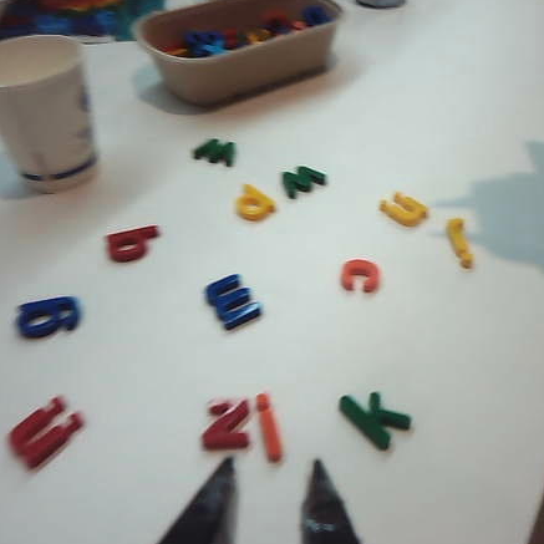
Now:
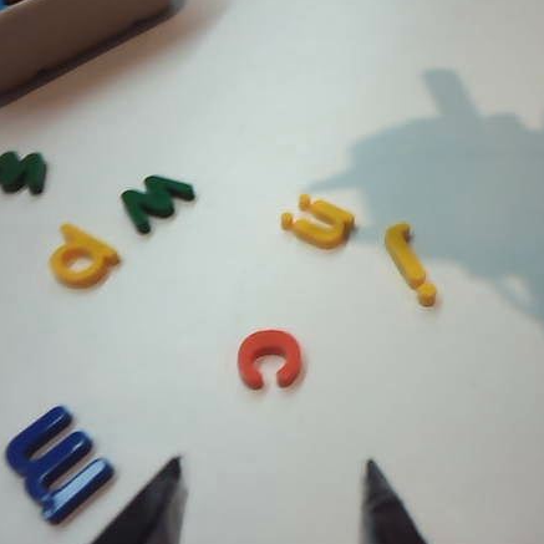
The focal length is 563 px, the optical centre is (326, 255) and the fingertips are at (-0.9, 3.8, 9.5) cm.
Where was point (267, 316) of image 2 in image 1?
[361, 254]
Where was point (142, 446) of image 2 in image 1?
[277, 304]
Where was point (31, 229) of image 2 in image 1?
[223, 185]
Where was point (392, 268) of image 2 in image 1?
[447, 243]
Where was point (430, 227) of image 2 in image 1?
[481, 225]
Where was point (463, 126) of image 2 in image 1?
[518, 170]
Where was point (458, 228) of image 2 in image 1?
[498, 228]
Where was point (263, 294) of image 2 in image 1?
[360, 243]
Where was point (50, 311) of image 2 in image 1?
[231, 229]
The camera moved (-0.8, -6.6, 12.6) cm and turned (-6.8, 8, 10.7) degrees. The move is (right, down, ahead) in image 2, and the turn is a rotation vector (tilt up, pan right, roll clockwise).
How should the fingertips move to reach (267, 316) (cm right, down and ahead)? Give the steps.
Same point in image 1: (361, 254)
Lens distortion: small
Without the rotation = (361, 254) rotated by (6.8, -8, -10.7) degrees = (276, 188)
Disparity in y = 188 - 316 = -128 px
Pixels from centre = 188 - 255 = -67 px
Depth = (focal length * move down - pixels from centre * move ahead) / disparity = (563 * (-6.6) - (-67) * 12.6) / (-128) = (-3715.8 - (-844.2)) / (-128) = -2871.6 / (-128) = 22.4 cm
Right of the camera = (x - centre x) * depth / focal length = (267 - 326) * 22.4 / 563 = -2.3 cm
Down from the camera = (y - centre y) * depth / focal length = (316 - 255) * 22.4 / 563 = 2.4 cm
Offset = (right, down, depth) - fingertips = (-2.3, 2.4, 22.4) - (-0.9, 3.8, 9.5) = (-1.4, -1.4, 12.9) cm
Between the fingers? no
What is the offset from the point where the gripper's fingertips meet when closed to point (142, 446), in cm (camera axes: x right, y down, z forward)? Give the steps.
Same point in image 1: (277, 304)
Lens distortion: small
Without the rotation = (277, 304) rotated by (6.8, -8, -10.7) degrees = (201, 253)
Disparity in y = 253 - 446 = -193 px
Pixels from centre = 253 - 255 = -2 px
Depth = (focal length * move down - pixels from centre * move ahead) / disparity = (563 * (-6.6) - (-2) * 12.6) / (-193) = (-3715.8 - (-25.2)) / (-193) = -3690.6 / (-193) = 19.1 cm
Right of the camera = (x - centre x) * depth / focal length = (142 - 326) * 19.1 / 563 = -6.2 cm
Down from the camera = (y - centre y) * depth / focal length = (446 - 255) * 19.1 / 563 = 6.5 cm
Offset = (right, down, depth) - fingertips = (-6.2, 6.5, 19.1) - (-0.9, 3.8, 9.5) = (-5.3, 2.7, 9.6) cm
Between the fingers? no
